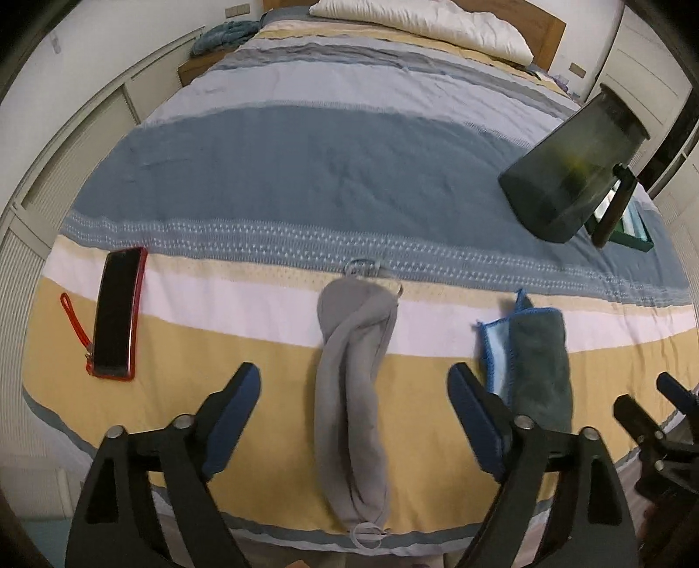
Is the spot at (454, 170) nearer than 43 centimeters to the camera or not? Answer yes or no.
yes
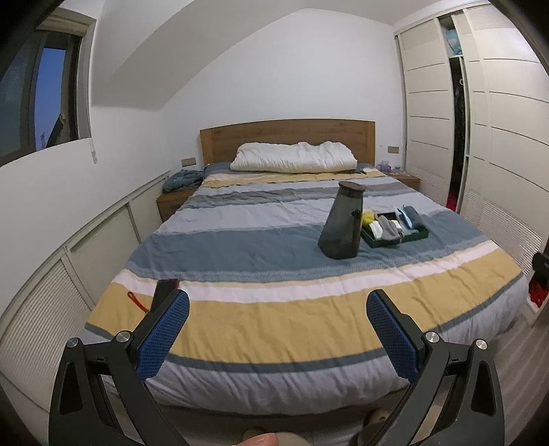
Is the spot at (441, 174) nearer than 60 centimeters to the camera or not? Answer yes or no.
no
